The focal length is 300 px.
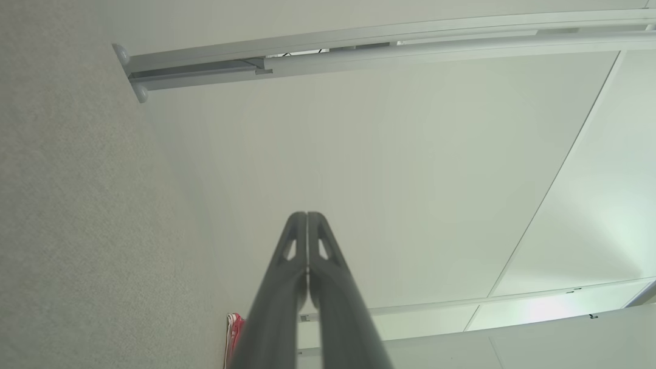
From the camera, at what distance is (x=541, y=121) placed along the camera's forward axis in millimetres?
743

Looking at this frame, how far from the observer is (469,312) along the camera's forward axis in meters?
1.28

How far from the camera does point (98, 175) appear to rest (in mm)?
231

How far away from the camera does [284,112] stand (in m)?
0.65

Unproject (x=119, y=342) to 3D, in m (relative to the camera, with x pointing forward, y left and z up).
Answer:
(0.221, 0.169, -0.128)

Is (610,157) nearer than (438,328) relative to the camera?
Yes

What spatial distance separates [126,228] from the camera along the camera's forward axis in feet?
0.84

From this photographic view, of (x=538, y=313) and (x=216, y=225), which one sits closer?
(x=216, y=225)

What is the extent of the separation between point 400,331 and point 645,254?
3.303ft

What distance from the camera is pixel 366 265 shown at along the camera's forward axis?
1024 mm

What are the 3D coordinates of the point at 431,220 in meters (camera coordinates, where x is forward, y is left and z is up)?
(0.918, -0.314, -0.112)

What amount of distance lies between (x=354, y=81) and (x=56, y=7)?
0.50m

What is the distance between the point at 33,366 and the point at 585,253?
1.48 meters

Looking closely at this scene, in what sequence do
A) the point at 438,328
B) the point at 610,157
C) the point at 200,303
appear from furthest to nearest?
the point at 438,328, the point at 610,157, the point at 200,303

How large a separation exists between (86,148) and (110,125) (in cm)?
4.9

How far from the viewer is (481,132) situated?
0.75 metres

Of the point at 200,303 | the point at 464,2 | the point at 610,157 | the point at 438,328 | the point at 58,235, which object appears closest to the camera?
the point at 58,235

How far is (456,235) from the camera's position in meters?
0.97

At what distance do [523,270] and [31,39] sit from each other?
139.5cm

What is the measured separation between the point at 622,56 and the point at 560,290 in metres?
1.01

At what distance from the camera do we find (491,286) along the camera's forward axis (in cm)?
118.5

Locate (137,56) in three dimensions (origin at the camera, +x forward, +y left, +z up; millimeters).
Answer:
(536, 351, 238)

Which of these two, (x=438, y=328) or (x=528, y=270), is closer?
(x=528, y=270)
